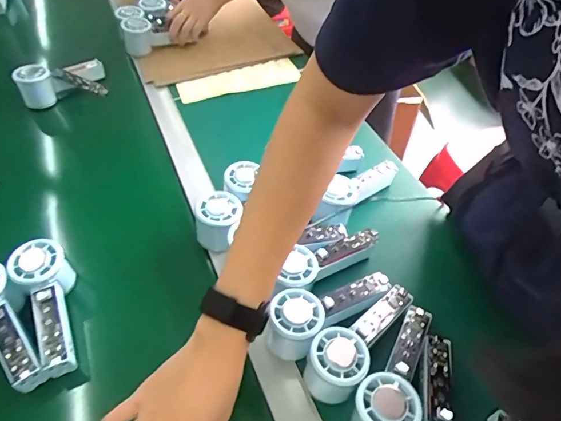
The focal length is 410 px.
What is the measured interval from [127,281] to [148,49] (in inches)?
22.59

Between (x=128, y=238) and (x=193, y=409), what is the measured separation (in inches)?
29.89

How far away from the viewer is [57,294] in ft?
1.495

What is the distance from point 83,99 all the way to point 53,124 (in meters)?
0.070

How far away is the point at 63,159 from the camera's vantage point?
814mm

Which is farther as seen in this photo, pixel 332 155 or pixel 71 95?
pixel 71 95

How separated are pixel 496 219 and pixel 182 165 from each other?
2.360 ft

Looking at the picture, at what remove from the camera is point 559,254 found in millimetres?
329

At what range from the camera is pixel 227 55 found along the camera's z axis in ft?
3.009

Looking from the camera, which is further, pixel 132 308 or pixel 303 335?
pixel 132 308

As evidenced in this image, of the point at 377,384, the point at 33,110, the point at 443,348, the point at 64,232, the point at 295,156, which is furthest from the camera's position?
the point at 64,232

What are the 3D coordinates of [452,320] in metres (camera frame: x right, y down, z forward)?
(0.180, 0.116, 0.429)

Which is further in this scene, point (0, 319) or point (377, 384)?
point (0, 319)

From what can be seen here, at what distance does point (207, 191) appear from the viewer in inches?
41.38

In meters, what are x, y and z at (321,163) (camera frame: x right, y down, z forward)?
(0.034, -0.039, 0.335)

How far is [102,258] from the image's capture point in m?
0.984

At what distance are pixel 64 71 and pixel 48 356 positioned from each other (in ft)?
1.649

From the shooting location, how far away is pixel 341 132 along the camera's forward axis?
0.333 meters

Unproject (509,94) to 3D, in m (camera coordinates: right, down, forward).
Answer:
(0.126, -0.064, 0.225)

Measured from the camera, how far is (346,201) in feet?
1.702

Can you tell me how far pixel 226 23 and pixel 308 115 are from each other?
0.653 metres

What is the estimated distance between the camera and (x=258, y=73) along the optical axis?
813mm

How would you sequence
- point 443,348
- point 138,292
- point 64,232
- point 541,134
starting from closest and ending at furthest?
1. point 541,134
2. point 443,348
3. point 64,232
4. point 138,292
